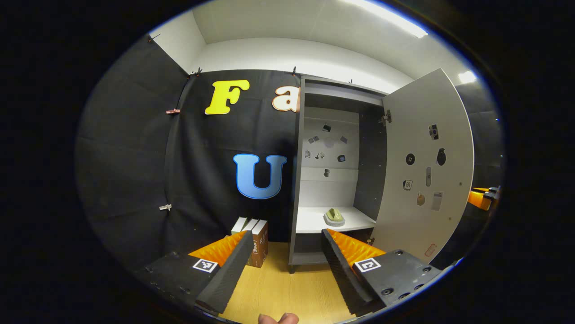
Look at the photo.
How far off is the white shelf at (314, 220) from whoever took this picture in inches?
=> 22.5
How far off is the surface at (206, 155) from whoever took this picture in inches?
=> 32.0
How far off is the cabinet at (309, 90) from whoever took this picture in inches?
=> 20.0
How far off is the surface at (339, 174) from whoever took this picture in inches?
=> 30.2
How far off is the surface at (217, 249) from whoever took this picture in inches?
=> 3.7
